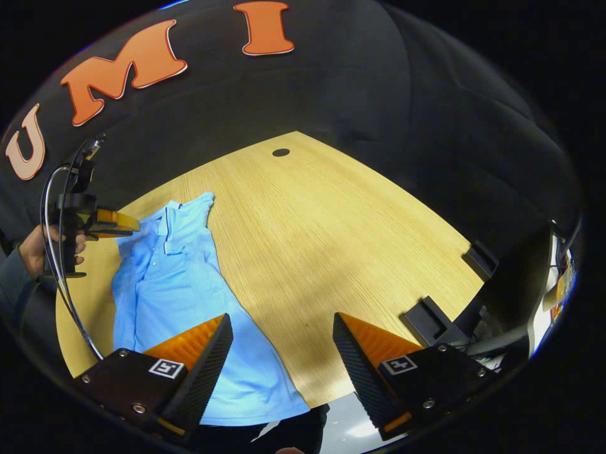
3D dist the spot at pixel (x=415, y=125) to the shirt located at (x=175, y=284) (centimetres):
79
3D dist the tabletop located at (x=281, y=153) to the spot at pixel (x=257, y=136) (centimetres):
13
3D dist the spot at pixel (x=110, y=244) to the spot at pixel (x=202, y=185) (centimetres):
34
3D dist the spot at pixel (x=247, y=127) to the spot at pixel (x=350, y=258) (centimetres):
54
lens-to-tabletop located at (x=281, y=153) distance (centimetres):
56
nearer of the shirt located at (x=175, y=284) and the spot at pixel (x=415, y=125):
shirt located at (x=175, y=284)
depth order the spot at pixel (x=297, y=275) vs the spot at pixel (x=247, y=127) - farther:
spot at pixel (x=247, y=127)
